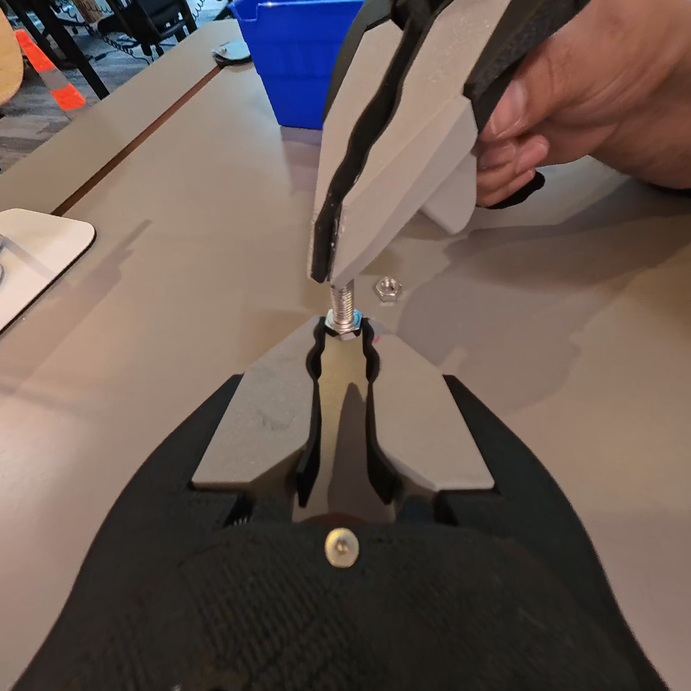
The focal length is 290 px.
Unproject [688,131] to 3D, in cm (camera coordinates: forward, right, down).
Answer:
(15.8, 18.7, -11.7)

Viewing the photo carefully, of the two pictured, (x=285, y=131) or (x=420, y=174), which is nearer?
(x=420, y=174)

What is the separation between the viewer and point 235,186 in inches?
12.18

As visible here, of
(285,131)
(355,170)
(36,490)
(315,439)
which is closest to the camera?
(315,439)

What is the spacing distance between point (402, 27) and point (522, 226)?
16.9 centimetres

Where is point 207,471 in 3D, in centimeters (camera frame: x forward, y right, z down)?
(6.6, -3.1, 2.9)

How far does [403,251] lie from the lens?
0.23 metres

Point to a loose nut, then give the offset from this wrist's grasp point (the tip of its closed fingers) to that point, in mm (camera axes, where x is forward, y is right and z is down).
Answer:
(388, 289), offset (64, 32, -27)

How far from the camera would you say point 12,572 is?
157 millimetres

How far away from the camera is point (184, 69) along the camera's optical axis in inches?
19.66

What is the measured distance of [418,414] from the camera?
81 millimetres

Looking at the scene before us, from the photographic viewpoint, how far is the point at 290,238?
25.9 centimetres

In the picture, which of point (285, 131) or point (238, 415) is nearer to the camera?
point (238, 415)

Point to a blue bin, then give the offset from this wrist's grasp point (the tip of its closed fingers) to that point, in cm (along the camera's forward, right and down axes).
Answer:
(299, 63), offset (13.3, -4.5, -26.3)

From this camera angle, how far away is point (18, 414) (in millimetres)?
205

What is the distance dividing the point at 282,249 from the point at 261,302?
5.7cm

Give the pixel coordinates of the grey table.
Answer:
(187, 224)

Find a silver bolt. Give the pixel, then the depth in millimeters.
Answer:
[342, 301], 119 millimeters

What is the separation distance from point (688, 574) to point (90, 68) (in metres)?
3.33

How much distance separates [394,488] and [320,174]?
0.357 feet

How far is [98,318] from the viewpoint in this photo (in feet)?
0.79

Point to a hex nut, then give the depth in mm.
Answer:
(343, 326), 131 mm

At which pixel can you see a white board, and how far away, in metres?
(34,261), 0.283 metres
